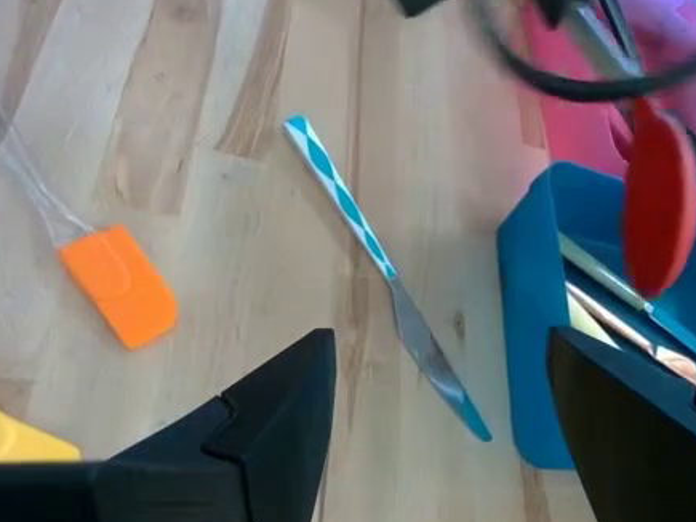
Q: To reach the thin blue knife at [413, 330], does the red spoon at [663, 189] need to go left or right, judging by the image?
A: Left
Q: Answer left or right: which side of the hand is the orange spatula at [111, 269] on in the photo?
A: Left
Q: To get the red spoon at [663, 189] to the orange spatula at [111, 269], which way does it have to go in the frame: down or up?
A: Down
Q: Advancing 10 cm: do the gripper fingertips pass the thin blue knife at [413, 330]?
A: No
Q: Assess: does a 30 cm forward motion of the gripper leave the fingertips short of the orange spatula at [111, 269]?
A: No
